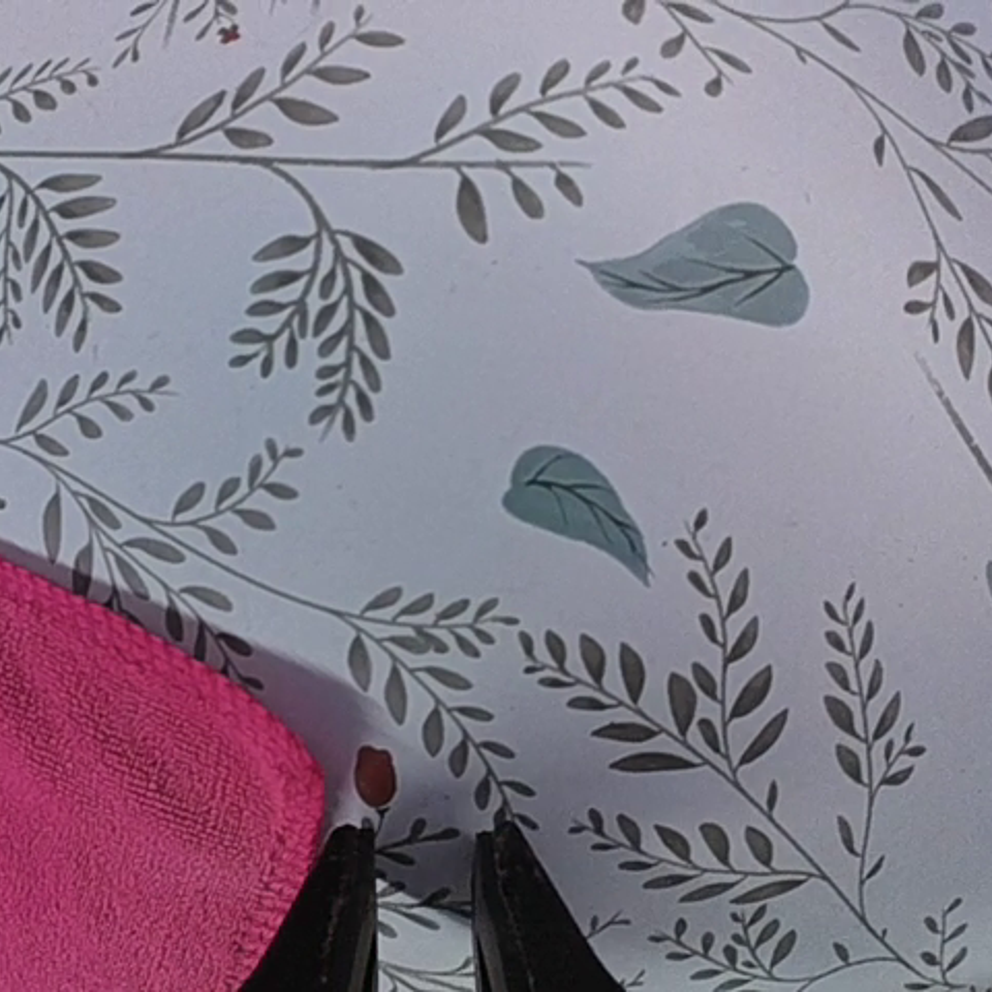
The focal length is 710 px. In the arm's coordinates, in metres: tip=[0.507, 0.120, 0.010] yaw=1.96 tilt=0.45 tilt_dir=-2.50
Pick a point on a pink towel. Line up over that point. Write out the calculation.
Pink towel: pixel (9, 794)
Where the gripper would land: (425, 844)
Error right in the image ≈ -0.075 m
Error up in the image ≈ -0.001 m
Image right, in the arm's axes = (cos(yaw), sin(yaw)) = (cos(1.96), sin(1.96)) = (-0.379, 0.925)
Image up, in the arm's axes = (-sin(yaw), cos(yaw)) = (-0.925, -0.379)
Move = error right · image right + error up · image up = -0.075 · (-0.379, 0.925) + (-0.001) · (-0.925, -0.379) = (0.029, -0.069) m
New position = tip + move = (0.507, 0.120) + (0.029, -0.069) = (0.536, 0.051) m
Length of the move = √(0.029² + (-0.069)²) = 0.075 m
Lined up before moving (within 0.02 m)? 0.075 ≥ 0.02, so no
